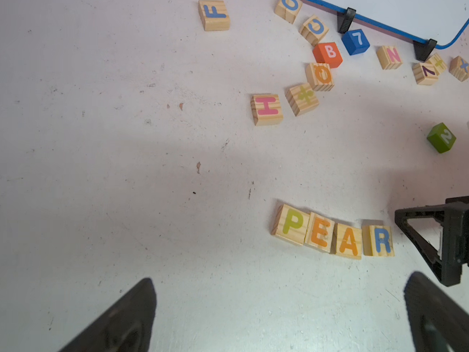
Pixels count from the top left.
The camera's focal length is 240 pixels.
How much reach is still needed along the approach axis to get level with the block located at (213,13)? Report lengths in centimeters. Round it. 25 centimeters
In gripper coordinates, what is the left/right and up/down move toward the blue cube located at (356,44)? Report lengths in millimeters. right 122 millimeters, then up 67 millimeters
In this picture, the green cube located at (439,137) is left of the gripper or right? right
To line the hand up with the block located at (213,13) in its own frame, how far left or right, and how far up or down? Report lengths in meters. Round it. left 0.06 meters, then up 0.10 meters
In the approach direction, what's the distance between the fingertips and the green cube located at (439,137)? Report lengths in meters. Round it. 0.25 meters
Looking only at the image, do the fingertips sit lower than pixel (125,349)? no
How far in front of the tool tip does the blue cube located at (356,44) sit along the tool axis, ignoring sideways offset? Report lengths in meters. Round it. 0.31 meters
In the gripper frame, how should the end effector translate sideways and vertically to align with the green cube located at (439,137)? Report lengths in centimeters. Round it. right 24 centimeters, then down 4 centimeters
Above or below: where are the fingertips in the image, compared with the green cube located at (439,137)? below
